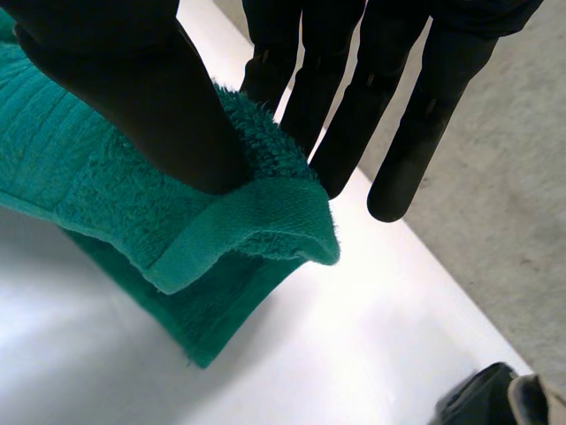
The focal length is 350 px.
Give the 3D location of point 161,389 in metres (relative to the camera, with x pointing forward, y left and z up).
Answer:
(0.200, 0.069, -0.104)

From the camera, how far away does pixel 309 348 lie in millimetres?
291

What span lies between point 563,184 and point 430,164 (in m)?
0.188

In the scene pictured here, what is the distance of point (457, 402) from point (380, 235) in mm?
254

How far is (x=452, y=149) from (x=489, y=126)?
0.206 ft

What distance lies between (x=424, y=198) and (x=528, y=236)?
0.544 feet

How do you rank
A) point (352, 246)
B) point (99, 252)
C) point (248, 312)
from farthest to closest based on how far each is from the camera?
point (352, 246) > point (248, 312) > point (99, 252)

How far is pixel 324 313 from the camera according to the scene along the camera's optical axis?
33.1 centimetres

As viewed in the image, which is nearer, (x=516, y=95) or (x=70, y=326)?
(x=70, y=326)

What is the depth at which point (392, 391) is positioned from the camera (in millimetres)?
314

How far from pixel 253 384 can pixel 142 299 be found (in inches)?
3.73

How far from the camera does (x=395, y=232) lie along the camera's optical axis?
1.900 ft

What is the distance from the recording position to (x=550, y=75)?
19.49 inches

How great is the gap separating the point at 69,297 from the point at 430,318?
1.363ft

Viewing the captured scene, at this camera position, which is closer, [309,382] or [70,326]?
[70,326]

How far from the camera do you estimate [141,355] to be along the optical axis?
0.675ft

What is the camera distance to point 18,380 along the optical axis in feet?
0.544

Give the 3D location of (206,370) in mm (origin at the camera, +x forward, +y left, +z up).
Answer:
(224, 47, -104)

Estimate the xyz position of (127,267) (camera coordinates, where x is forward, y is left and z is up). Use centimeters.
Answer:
(23.0, 10.1, -3.9)

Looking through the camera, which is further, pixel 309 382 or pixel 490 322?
pixel 490 322

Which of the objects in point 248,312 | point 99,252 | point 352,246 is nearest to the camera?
point 99,252

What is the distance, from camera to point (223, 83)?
0.555 metres

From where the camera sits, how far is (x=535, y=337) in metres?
0.554
